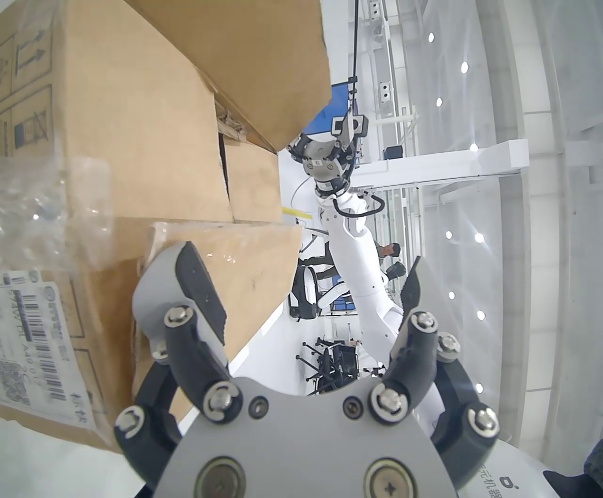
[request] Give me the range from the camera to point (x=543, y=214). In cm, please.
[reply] approx. 403.0 cm
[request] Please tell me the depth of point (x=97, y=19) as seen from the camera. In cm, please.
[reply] approx. 9.5 cm
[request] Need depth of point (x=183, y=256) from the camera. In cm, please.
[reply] approx. 9.6 cm
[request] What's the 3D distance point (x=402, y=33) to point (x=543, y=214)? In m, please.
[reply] approx. 5.369 m
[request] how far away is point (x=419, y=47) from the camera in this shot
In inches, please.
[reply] approx. 208.2 in
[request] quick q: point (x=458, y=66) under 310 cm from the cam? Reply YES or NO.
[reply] NO
